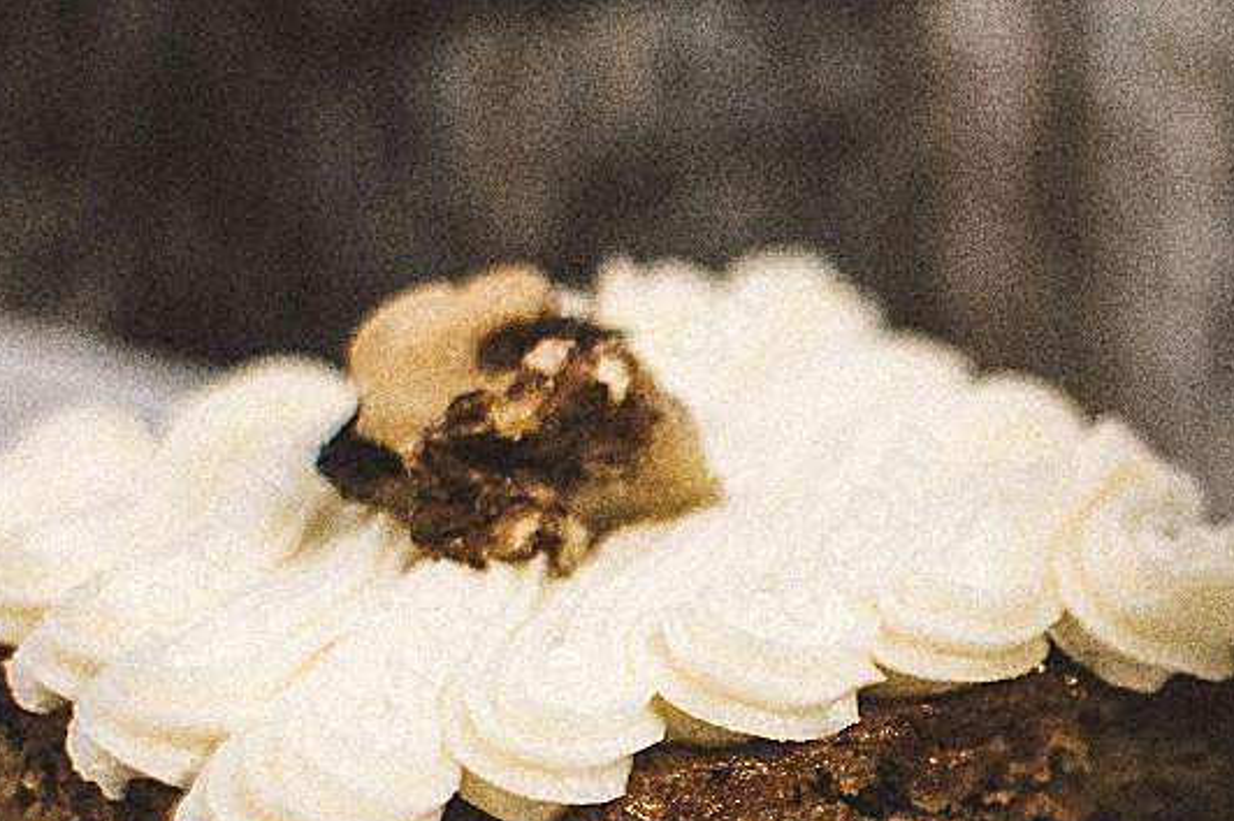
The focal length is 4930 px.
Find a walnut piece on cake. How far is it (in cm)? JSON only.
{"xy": [509, 423], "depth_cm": 30.9}
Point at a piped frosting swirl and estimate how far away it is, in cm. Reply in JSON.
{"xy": [539, 655], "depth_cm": 29.8}
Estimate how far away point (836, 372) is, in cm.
34.9
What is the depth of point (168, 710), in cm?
29.4
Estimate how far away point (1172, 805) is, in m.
0.318
